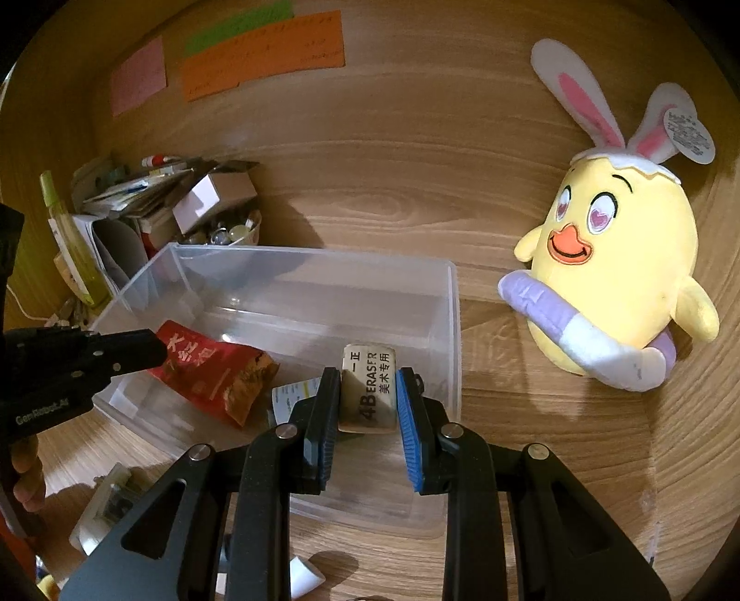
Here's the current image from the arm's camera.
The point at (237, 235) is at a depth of 269 mm.
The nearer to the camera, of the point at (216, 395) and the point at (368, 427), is the point at (368, 427).
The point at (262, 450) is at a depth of 67 mm.
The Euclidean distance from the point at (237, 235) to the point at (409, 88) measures 221 mm.
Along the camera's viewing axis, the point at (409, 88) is 199 mm out.
